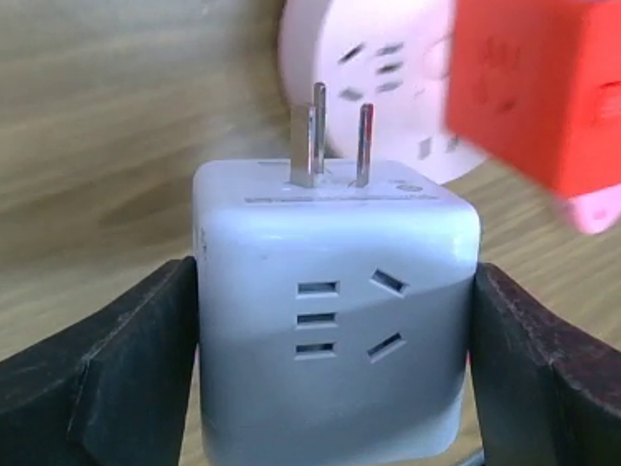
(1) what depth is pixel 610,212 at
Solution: Its depth is about 0.321 meters.
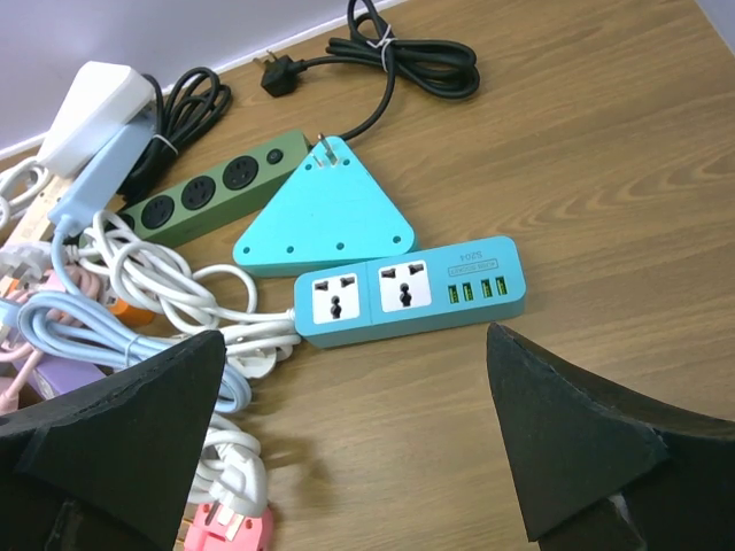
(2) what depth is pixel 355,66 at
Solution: Its depth is about 0.470 meters.
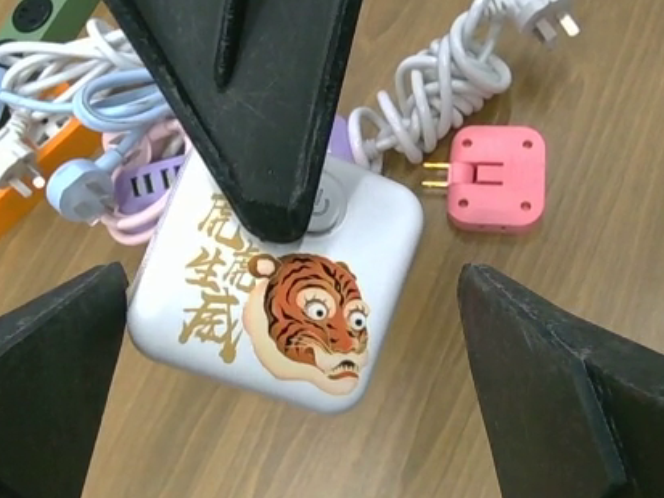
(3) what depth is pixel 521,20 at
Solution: Its depth is about 0.359 meters.
